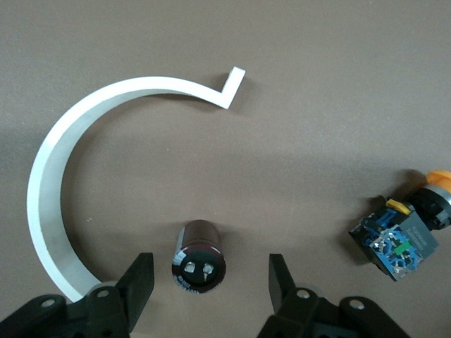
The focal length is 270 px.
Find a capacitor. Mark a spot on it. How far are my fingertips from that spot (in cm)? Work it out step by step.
Where the fingertips would meet: at (210, 275), depth ~ 16.4 cm
Capacitor: at (199, 265), depth ~ 14.7 cm
Ahead = object depth - fingertip depth = 14.7 - 16.4 = -1.7 cm
Right of the fingertips ~ -0.5 cm
Down from the fingertips ~ -1.2 cm
Distance = sqrt(ahead**2 + right**2 + down**2) = sqrt((-1.7)**2 + (-0.5)**2 + (-1.2)**2) = 2.1 cm
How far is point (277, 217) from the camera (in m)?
0.195
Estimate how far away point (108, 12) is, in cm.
17.3
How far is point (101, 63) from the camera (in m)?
0.175
